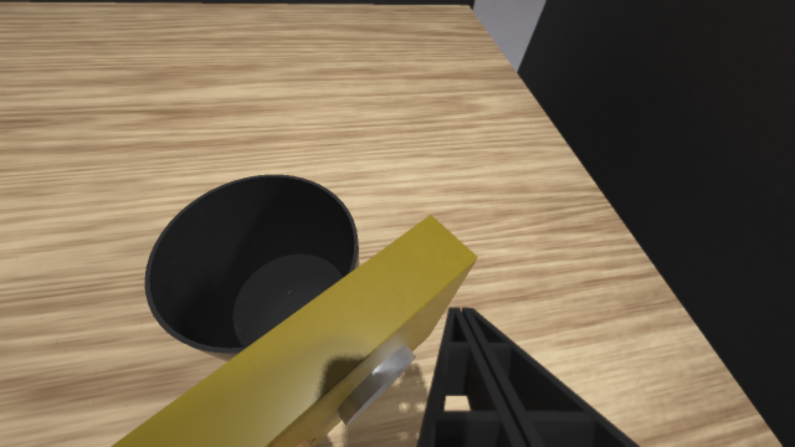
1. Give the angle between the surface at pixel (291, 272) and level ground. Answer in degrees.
0°
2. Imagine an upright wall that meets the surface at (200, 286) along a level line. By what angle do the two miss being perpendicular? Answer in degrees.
85°
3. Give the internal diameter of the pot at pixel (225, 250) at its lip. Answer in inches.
4.4 in
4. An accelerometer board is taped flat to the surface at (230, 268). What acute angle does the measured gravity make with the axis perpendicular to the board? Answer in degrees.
81°
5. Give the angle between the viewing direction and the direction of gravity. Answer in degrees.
34°
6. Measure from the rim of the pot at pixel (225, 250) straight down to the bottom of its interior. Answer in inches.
3.7 in
